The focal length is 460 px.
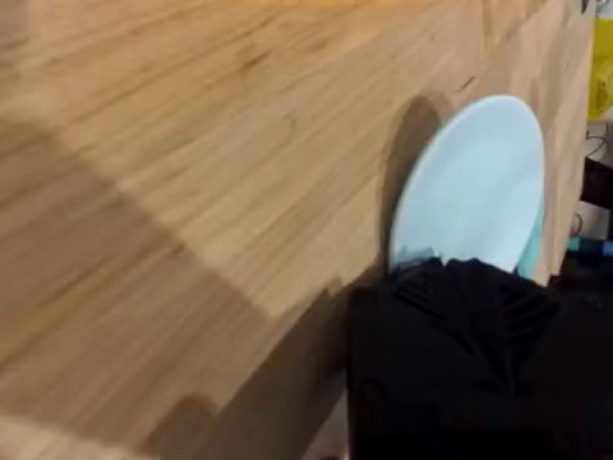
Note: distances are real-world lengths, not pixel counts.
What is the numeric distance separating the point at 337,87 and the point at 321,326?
0.078 meters

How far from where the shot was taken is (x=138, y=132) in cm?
9.2

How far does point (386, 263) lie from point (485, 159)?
0.218 ft

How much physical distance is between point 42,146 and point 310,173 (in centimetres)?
7.6

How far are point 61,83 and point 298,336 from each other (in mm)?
94

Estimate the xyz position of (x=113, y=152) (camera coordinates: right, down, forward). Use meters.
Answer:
(-0.036, -0.014, 0.089)

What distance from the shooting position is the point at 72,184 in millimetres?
83

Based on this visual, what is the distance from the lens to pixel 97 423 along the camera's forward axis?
0.301ft

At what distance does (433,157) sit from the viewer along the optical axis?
190 millimetres

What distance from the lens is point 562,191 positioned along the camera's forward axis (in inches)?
26.21

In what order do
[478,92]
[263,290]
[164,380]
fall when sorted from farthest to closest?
[478,92]
[263,290]
[164,380]

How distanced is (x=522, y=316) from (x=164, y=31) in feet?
0.430

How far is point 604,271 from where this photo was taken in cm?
212.9

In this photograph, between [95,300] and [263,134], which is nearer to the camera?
[95,300]

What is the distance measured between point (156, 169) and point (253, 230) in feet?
0.109

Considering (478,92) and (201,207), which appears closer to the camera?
(201,207)

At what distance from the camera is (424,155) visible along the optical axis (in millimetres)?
191

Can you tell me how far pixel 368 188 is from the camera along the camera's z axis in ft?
0.565

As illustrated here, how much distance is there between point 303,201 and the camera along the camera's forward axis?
0.139 meters

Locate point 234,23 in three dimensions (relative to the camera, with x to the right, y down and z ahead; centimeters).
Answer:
(-1.7, -4.8, 10.9)

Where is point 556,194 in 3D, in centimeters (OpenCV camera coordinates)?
(34.0, -4.8, 61.3)

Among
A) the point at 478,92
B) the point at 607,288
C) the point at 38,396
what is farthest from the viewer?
the point at 607,288
